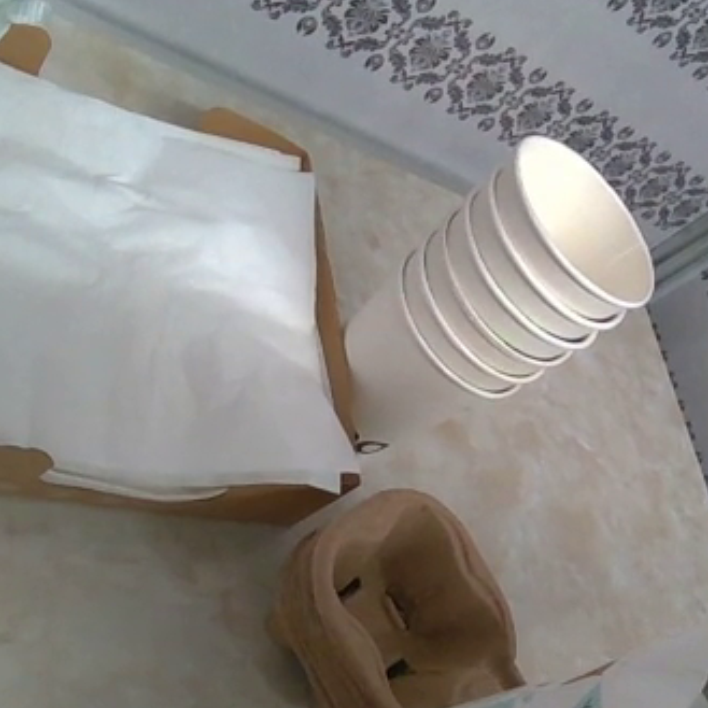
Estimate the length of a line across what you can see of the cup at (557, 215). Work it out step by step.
Real size ≈ 8.6 cm
Opposite edges: (508, 166), (645, 303)
Apparent size = √((645 - 508)² + (303 - 166)²) = 194 px
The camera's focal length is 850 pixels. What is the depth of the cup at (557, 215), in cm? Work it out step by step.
Depth = focal length · real size / apparent size = 850 · 8.6 / 194 = 37.7 cm
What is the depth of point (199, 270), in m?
0.404
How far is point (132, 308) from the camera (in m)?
0.369
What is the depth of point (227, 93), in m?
0.546
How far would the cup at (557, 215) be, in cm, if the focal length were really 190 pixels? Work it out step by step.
Depth = focal length · real size / apparent size = 190 · 8.6 / 194 = 8.4 cm
